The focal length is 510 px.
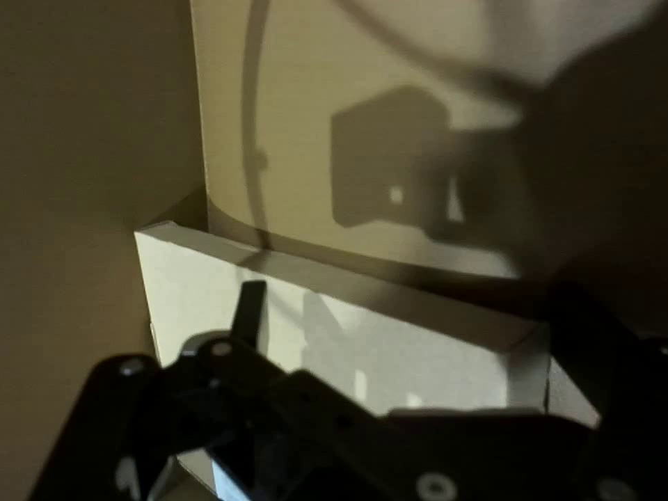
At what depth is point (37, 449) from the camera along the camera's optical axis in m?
0.267

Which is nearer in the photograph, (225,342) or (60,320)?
(225,342)

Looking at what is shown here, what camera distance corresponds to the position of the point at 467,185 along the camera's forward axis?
193 millimetres

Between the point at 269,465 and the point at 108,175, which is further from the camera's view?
the point at 108,175

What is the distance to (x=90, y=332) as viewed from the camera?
0.924 feet

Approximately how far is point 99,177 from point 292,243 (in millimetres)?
109

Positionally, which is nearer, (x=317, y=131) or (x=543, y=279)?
(x=543, y=279)

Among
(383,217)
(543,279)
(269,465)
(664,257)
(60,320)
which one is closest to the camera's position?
(269,465)

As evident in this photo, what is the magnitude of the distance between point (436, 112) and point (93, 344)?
223 mm

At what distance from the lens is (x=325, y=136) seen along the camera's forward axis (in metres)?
0.235

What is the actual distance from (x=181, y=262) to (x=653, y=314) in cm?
20.6

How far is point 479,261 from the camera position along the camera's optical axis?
0.648ft

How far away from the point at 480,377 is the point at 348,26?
0.147 m

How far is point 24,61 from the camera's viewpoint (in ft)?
0.744

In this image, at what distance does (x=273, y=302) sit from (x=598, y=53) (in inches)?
5.85

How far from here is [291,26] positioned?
232mm

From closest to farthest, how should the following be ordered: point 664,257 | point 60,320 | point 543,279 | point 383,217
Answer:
point 664,257 → point 543,279 → point 383,217 → point 60,320

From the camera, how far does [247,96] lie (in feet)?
0.873

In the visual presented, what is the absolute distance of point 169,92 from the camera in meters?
0.287

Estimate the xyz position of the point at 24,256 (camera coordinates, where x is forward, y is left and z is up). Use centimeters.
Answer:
(24.5, 15.3, -0.3)

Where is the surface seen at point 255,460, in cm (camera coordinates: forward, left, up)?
(9.9, 1.5, -4.1)

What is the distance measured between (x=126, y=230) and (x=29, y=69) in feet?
0.310

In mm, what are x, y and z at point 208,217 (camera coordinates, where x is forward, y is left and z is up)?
(325, 81, 21)
